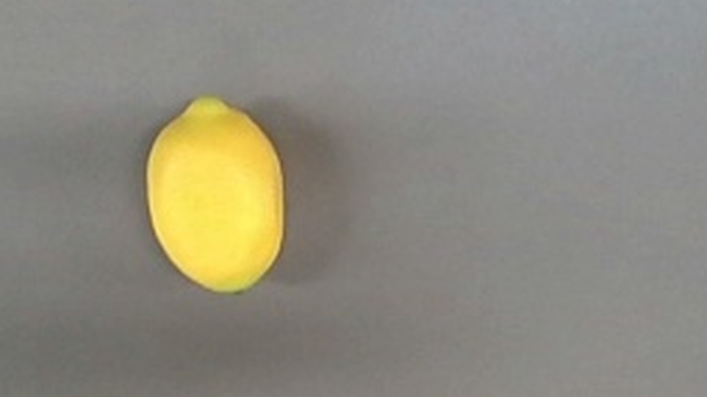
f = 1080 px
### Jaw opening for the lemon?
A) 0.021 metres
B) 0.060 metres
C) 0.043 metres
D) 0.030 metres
B)

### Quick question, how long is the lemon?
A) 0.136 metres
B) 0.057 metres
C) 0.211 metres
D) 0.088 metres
D)

